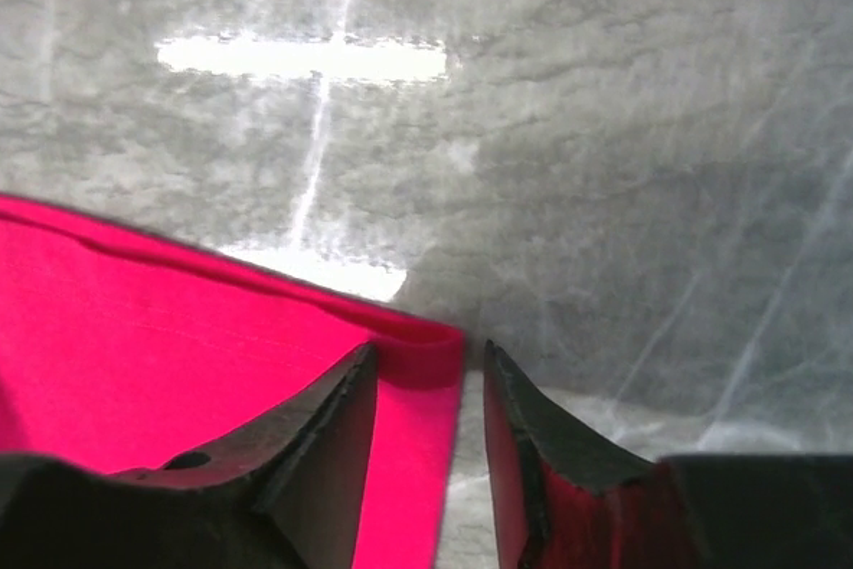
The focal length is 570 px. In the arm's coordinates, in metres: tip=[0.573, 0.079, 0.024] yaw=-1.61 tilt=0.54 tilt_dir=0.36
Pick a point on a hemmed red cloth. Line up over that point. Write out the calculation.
Hemmed red cloth: pixel (130, 346)
Where the gripper would land: (430, 351)
Gap right in the image ~ -0.100 m
Gap up in the image ~ -0.011 m
Image right, in the arm's axes = (cos(yaw), sin(yaw)) = (cos(-1.61), sin(-1.61)) = (-0.039, -0.999)
Image up, in the arm's axes = (-sin(yaw), cos(yaw)) = (0.999, -0.039)
Move = gap right * image right + gap up * image up = -0.100 * (-0.039, -0.999) + (-0.011) * (0.999, -0.039) = (-0.007, 0.100) m
New position = tip + move = (0.573, 0.079) + (-0.007, 0.100) = (0.566, 0.179) m
Distance to move = sqrt((-0.007)**2 + 0.100**2) = 0.100 m
Lined up to begin with (within 0.02 m)? 0.100 >= 0.02, so no
